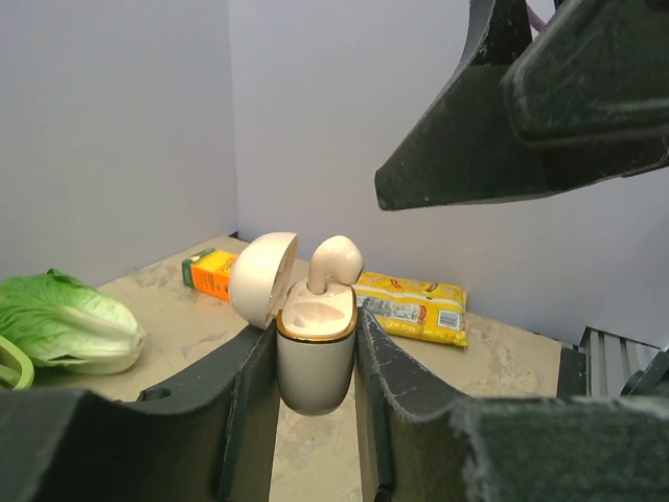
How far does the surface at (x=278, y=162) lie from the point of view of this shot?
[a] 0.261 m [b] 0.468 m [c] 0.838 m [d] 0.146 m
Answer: [c] 0.838 m
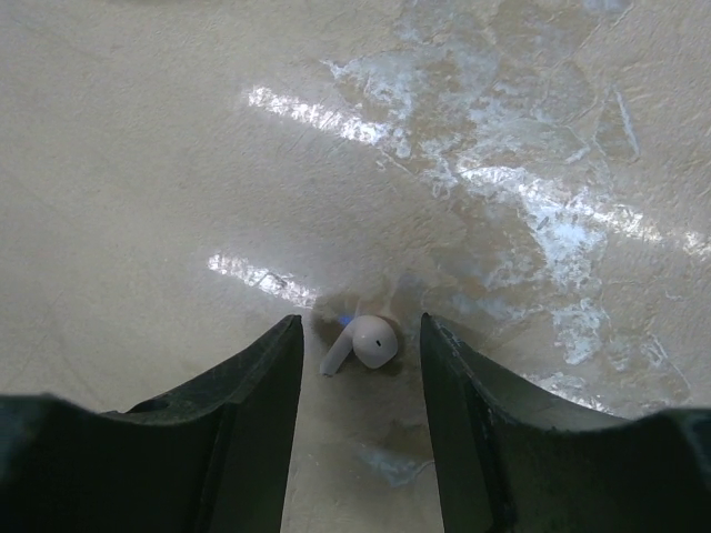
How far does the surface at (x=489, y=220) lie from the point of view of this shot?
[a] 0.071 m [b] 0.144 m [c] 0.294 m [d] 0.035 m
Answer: [b] 0.144 m
